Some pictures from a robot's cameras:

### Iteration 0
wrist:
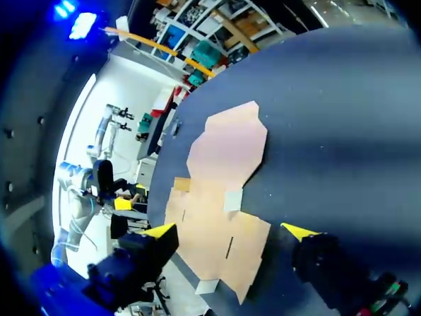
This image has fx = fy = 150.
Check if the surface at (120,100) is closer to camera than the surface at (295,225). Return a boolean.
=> false
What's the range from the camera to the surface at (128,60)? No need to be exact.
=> approx. 2487 millimetres
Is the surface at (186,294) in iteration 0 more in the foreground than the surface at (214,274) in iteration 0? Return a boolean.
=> false

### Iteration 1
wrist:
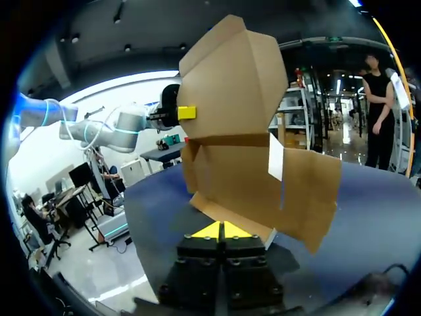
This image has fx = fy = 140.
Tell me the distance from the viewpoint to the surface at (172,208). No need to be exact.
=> approx. 375 millimetres
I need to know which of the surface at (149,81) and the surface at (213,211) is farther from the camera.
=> the surface at (149,81)
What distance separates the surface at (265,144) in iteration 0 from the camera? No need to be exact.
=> approx. 236 millimetres
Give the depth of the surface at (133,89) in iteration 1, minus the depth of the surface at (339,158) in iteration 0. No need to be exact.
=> 2186 millimetres

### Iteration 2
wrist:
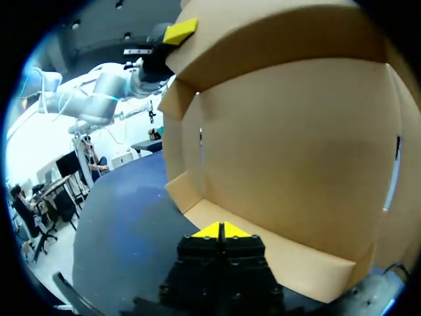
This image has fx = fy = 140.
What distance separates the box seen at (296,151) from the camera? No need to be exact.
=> approx. 92 millimetres

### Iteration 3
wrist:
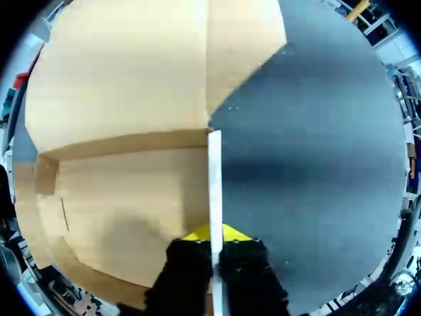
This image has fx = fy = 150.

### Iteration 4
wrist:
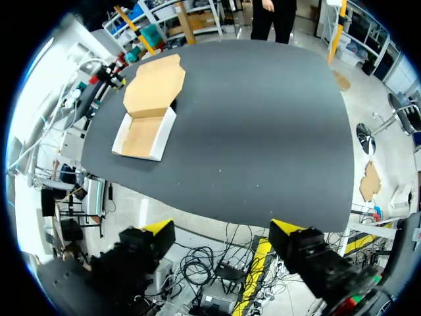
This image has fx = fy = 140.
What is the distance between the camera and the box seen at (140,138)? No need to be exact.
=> approx. 372 millimetres
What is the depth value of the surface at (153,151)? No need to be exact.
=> approx. 305 millimetres

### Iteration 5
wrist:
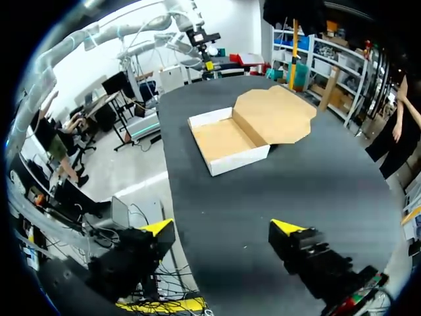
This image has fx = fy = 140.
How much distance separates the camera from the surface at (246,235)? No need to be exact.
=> approx. 224 millimetres
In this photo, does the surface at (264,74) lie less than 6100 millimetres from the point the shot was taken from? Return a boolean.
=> true
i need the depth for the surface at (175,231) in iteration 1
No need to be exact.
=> approx. 279 millimetres
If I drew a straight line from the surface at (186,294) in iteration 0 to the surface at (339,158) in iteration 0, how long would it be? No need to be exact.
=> approx. 2372 millimetres
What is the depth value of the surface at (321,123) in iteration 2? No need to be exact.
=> approx. 71 millimetres
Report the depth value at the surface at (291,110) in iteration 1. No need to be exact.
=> approx. 2177 millimetres
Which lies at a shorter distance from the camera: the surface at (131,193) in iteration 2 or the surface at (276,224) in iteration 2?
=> the surface at (276,224) in iteration 2
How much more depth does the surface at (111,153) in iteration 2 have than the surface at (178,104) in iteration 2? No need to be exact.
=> approx. 2003 millimetres
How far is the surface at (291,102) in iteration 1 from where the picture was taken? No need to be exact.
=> approx. 2229 millimetres
